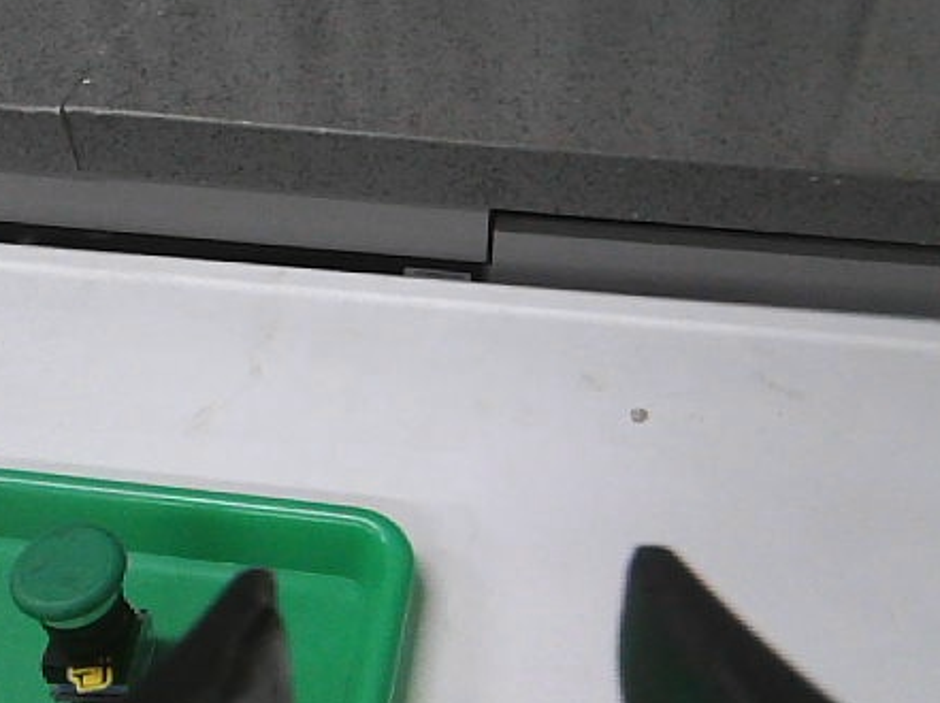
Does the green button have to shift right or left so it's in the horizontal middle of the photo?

right

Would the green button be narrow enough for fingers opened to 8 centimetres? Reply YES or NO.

YES.

